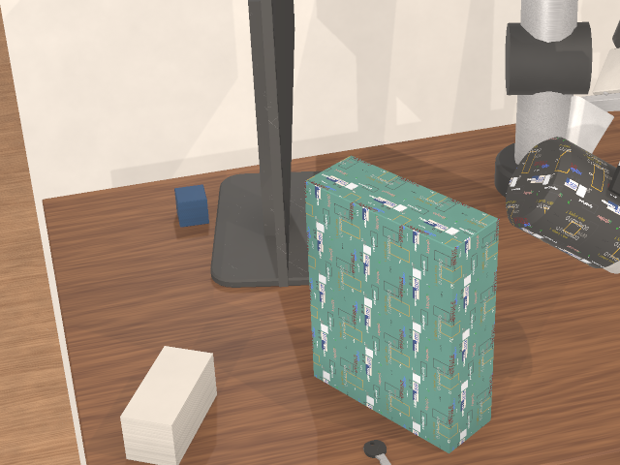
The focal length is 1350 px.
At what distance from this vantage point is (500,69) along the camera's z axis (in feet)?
6.203

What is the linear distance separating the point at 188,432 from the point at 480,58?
0.875 meters

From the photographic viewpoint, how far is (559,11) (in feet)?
4.602

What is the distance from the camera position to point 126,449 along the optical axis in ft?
3.842

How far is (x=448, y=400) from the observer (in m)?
1.136

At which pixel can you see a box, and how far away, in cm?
(402, 299), 112.3 cm

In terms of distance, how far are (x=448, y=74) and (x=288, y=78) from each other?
57.1 cm

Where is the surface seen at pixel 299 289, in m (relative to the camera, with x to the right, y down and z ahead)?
(-0.010, 0.058, 1.384)

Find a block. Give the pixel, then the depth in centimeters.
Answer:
[169, 406], 116.1 centimeters

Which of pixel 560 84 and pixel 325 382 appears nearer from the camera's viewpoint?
pixel 325 382

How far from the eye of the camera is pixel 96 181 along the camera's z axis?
1.824 meters

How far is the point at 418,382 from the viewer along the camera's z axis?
45.42 inches

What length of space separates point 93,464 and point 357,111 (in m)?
0.827

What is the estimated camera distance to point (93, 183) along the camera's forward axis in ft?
5.987

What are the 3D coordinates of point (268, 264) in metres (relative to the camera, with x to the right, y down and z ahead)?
(-0.043, 0.034, 1.406)

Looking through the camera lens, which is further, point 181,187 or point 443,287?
point 181,187

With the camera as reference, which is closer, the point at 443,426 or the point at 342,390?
the point at 443,426

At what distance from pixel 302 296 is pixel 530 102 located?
33.0 cm

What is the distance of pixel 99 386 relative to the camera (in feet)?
4.149
